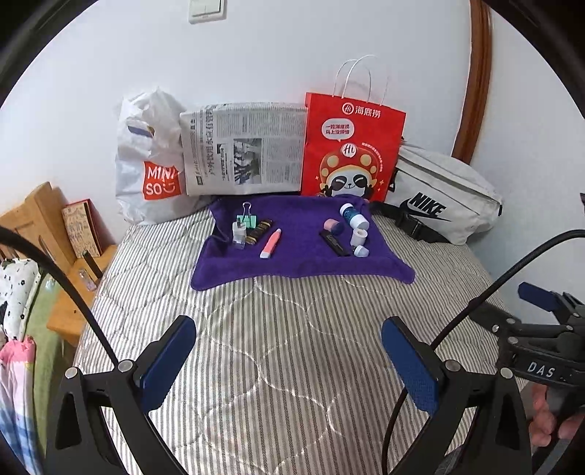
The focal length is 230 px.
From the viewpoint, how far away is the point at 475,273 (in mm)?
409

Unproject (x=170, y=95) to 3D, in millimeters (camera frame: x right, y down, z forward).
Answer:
(-287, -385, 390)

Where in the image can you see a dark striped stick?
[259, 231]

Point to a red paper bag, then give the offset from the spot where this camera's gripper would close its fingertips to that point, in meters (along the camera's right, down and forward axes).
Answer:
(351, 146), offset (0.141, -0.275, 0.319)

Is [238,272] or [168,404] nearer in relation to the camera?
[168,404]

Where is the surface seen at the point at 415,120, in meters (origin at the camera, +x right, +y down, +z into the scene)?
(0.370, -0.388, 0.492)

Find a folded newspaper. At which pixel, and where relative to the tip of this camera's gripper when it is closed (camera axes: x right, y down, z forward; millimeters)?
[243,149], offset (-95, -257, 305)

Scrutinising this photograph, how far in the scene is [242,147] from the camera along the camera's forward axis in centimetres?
43.3

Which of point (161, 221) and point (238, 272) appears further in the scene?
point (161, 221)

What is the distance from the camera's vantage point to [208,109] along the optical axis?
37.3cm

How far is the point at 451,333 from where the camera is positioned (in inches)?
11.63

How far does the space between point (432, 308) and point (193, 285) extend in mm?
417

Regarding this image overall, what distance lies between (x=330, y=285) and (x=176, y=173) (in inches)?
14.11

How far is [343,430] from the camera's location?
201mm

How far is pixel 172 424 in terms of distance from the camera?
0.620 feet

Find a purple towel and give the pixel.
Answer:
(299,256)

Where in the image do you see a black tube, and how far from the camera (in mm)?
[333,243], 429 mm

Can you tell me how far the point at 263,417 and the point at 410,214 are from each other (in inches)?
21.61

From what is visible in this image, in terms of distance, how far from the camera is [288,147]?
0.446 metres

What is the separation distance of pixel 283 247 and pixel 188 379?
0.286 metres

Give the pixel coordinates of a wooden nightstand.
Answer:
(73, 270)

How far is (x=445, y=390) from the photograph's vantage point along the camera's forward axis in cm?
5.2
